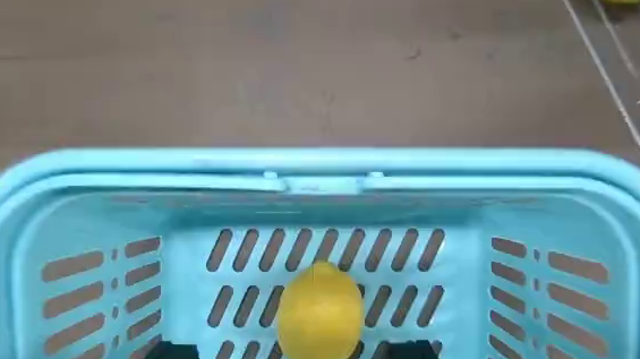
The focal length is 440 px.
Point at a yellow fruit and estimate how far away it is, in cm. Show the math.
Position in the image: (321, 315)
Opposite edges: (285, 354), (355, 283)
Apparent size = sqrt((355 - 285)^2 + (354 - 283)^2) = 100 px
Physical size ≈ 7.2 cm
Depth = focal length * physical size / apparent size = 440 * 7.2 / 100 = 31.7 cm
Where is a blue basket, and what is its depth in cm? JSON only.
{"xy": [531, 262], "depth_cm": 28.3}
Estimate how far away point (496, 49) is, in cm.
35.2
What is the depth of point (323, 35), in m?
0.354
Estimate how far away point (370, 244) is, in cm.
36.1
